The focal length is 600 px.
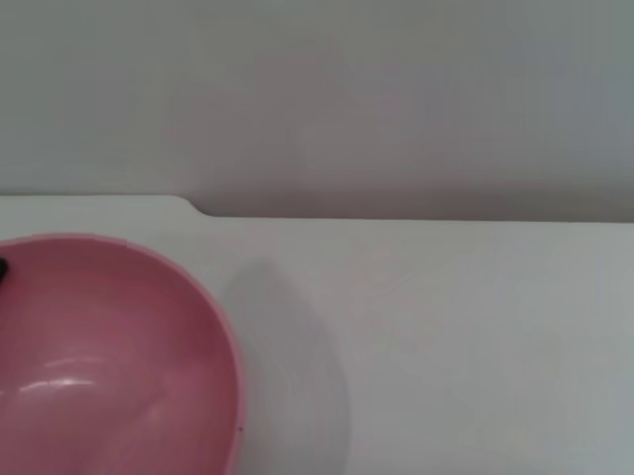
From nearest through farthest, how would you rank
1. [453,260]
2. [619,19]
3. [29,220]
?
[619,19]
[453,260]
[29,220]

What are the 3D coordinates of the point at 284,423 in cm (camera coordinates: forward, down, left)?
(32.1, 9.8, 2.1)

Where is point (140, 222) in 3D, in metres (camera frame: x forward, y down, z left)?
(0.490, -0.014, 0.149)

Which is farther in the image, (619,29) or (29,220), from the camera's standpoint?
(29,220)

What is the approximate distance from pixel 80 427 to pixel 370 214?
0.770ft

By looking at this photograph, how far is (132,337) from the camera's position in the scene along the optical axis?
12.69 inches

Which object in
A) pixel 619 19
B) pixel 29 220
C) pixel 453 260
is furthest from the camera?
pixel 29 220

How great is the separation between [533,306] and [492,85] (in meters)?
0.122

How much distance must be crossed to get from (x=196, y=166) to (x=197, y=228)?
4.7cm

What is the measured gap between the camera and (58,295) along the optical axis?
0.315 m

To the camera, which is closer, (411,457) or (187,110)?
(411,457)

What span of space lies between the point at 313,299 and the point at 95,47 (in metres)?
0.218

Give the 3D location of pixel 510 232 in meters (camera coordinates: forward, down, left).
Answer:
(0.369, -0.004, -0.115)

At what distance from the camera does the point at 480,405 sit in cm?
29.8

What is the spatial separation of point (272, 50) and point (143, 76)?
103mm

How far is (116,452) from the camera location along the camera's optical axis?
1.001ft

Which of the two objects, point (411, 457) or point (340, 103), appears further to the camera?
point (340, 103)

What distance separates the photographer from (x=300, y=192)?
0.445 meters

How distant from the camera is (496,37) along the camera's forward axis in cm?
30.4

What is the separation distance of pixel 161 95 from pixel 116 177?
4.85 inches

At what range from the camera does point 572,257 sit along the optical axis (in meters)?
0.343

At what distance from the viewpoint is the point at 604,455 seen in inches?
10.48

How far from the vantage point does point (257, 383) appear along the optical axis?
344mm
